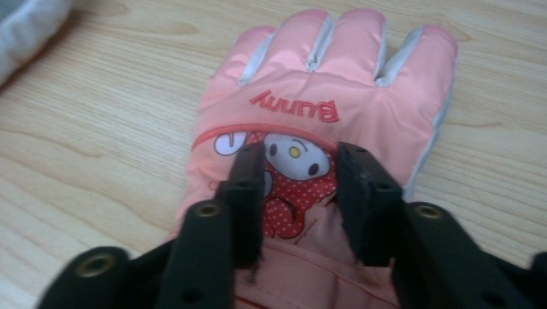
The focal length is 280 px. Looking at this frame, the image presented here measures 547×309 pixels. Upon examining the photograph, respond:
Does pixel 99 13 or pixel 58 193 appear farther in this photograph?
pixel 99 13

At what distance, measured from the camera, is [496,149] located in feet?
0.471

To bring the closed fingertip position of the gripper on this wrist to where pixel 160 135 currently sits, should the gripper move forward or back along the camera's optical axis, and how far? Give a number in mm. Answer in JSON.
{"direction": "forward", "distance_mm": 28}

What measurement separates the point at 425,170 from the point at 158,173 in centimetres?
12.9

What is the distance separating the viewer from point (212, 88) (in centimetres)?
11.6

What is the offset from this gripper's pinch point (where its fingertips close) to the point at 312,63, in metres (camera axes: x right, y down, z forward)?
(0.007, -0.043, 0.001)

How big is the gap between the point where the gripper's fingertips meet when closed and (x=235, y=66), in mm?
51

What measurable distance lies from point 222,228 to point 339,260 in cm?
4.6

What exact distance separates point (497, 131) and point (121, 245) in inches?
7.55

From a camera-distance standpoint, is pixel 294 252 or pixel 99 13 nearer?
pixel 294 252

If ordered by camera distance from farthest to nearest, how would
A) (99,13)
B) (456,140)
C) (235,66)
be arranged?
(99,13) → (456,140) → (235,66)

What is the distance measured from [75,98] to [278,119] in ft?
0.395

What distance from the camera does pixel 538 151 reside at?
0.144 metres

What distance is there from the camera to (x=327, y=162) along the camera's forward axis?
0.095 metres

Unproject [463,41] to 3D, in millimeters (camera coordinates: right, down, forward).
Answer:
(121, -72, 177)

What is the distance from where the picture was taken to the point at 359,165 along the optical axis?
0.081 metres

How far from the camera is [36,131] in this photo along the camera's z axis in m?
0.139

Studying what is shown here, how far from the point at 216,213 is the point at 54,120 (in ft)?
0.417

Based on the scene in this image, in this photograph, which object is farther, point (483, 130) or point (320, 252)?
point (483, 130)

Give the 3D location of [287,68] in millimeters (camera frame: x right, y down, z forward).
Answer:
(6, -34, 111)

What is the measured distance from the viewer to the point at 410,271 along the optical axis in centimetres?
6.3

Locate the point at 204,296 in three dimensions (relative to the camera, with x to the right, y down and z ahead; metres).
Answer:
(-0.011, 0.023, 0.046)

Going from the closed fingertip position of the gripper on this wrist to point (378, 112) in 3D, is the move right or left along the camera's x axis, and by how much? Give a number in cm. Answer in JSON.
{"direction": "right", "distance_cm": 2.8}

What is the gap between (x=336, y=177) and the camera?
0.309ft

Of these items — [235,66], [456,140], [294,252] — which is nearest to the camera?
[294,252]

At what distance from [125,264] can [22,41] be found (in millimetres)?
153

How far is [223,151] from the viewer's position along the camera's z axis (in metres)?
0.097
